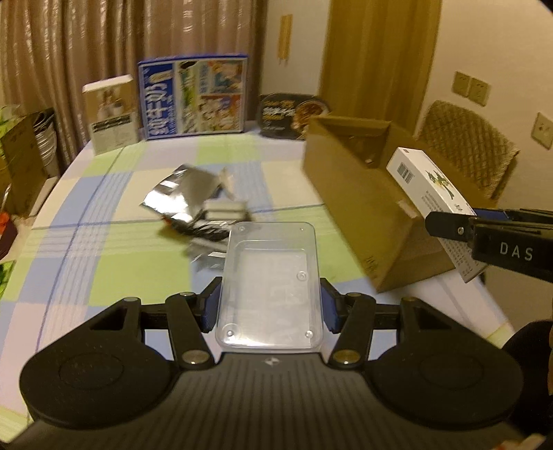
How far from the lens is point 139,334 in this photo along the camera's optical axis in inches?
2.77

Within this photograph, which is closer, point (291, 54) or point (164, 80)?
point (164, 80)

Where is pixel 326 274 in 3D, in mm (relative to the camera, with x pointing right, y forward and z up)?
(76, 348, -75)

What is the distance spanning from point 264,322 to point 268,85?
1421 mm

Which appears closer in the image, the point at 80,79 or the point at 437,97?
the point at 437,97

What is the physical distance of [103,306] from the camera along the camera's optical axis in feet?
0.875

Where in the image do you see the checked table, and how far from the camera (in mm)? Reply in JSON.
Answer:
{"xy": [104, 270], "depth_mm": 311}

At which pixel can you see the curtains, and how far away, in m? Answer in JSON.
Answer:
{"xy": [104, 42], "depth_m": 0.962}

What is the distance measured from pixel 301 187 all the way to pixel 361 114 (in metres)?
0.560

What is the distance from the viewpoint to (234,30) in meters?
1.176

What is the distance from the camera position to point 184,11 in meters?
1.045

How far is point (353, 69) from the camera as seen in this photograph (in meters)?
0.745

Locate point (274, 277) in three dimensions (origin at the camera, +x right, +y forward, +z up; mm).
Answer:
(1, 138, -31)

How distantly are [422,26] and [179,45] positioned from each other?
4.155ft

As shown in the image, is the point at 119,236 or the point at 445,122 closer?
the point at 119,236

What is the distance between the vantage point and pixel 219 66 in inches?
22.01

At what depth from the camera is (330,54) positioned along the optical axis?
2.285ft

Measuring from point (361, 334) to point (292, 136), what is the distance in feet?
2.203

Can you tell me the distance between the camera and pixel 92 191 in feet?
1.461
